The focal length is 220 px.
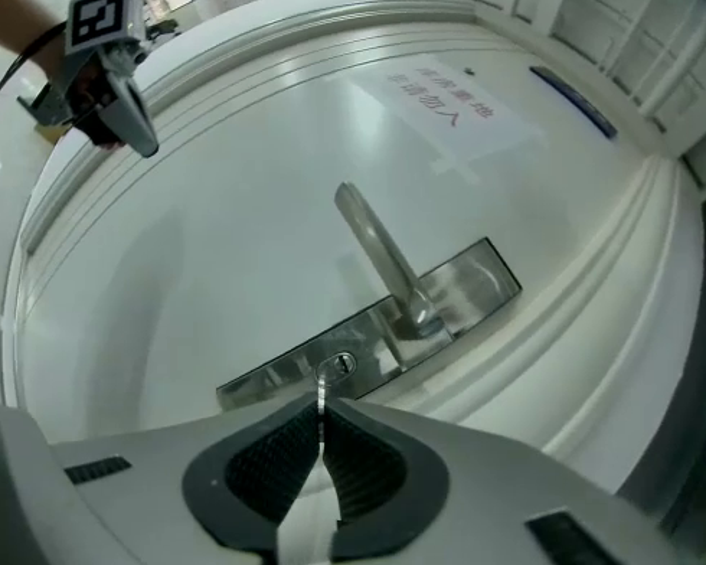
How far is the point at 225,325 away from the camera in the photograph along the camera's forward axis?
21.2cm

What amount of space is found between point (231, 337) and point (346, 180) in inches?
9.01

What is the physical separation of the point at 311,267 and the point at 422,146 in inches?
8.94

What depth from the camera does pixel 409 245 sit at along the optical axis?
0.755 ft

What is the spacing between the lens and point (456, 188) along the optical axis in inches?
9.83

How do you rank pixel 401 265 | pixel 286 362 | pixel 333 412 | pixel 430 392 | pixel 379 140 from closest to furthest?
pixel 333 412, pixel 401 265, pixel 430 392, pixel 286 362, pixel 379 140

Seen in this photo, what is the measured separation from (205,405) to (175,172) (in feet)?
1.240

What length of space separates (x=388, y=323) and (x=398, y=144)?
24.0 cm

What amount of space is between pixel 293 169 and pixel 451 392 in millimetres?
309

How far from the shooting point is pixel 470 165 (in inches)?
10.24

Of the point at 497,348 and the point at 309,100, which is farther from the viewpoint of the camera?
the point at 309,100

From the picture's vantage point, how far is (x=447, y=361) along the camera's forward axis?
0.618 feet

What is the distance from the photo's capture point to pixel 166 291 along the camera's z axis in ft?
0.738

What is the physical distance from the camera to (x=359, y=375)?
18.7 cm

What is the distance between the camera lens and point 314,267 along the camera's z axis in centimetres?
22.7

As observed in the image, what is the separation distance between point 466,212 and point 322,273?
182 millimetres

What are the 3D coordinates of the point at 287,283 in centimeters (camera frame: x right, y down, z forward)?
(-6.9, 0.1, 22.3)

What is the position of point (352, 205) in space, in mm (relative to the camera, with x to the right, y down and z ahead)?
(0, -59, 163)

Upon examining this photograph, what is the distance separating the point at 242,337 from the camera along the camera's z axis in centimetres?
20.8

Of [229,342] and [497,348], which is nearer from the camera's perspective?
[497,348]

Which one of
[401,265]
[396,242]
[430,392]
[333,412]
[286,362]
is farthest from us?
[396,242]

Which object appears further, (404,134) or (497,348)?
(404,134)

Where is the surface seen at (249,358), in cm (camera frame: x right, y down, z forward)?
(-10.5, 7.8, 20.1)
